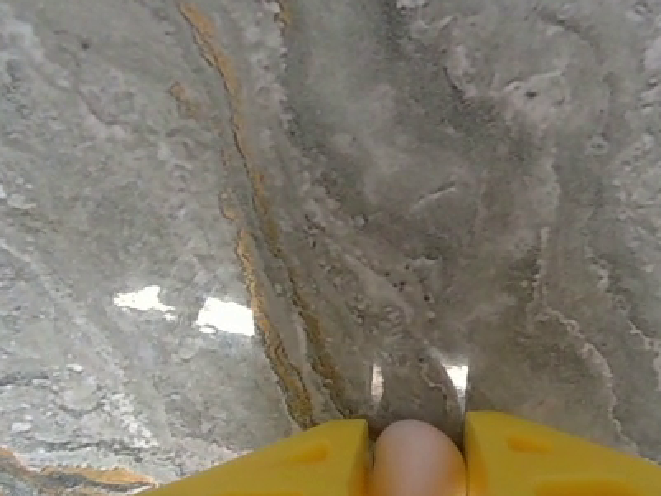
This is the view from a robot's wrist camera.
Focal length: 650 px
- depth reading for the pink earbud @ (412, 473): 0.08 m
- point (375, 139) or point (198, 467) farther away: point (198, 467)
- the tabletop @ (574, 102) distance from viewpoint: 0.07 m
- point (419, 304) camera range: 0.09 m
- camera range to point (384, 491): 0.09 m
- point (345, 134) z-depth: 0.08 m
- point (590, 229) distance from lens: 0.08 m
